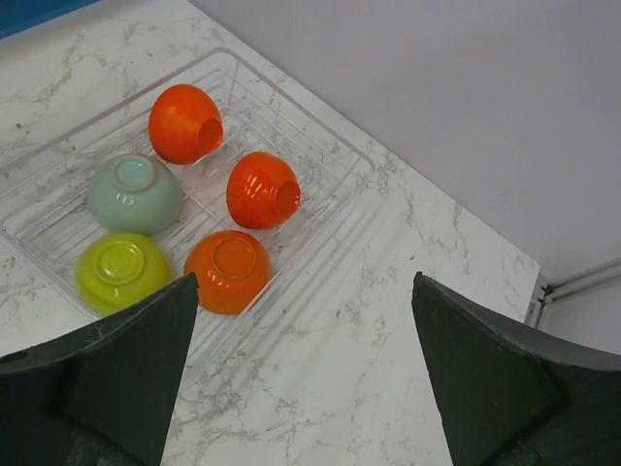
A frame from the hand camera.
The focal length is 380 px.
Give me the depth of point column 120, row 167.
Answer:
~47.4 cm
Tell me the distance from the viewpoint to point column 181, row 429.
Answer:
~43.8 cm
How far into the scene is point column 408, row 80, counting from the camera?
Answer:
~62.7 cm
